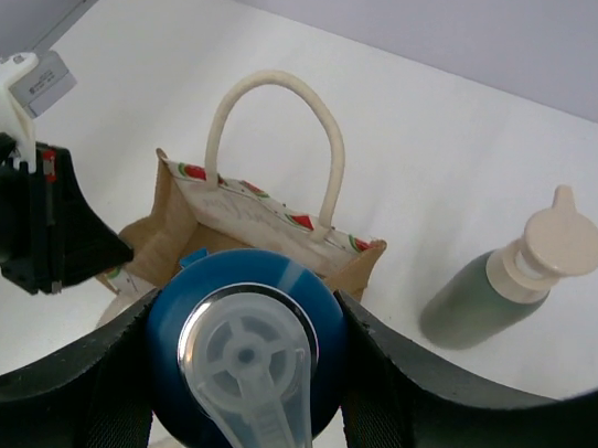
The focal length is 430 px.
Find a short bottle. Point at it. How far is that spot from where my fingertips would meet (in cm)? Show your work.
Where the fingertips would meet: pixel (248, 295), depth ≈ 14.9 cm
Short bottle: pixel (503, 287), depth ≈ 32.1 cm
Forward = object depth - fingertip depth = 32.1 - 14.9 = 17.2 cm
Right of the fingertips ≈ 18.7 cm
Down from the fingertips ≈ 1.8 cm
Distance = √(forward² + right² + down²) = √(17.2² + 18.7² + 1.8²) = 25.5 cm
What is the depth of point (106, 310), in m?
0.484
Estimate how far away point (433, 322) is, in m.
0.418
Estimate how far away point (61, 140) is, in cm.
60.3
